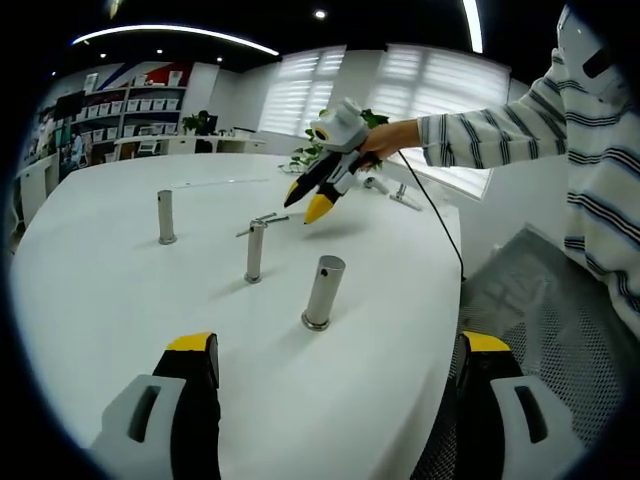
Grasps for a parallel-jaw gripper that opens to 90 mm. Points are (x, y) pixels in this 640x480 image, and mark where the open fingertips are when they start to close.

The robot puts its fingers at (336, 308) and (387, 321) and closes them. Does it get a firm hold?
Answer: No

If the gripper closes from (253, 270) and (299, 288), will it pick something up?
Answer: No

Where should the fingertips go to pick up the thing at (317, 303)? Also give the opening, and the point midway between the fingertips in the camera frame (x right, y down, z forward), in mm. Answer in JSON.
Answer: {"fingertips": [[298, 285], [347, 301]], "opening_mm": 42, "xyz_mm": [-9, 39, 166]}

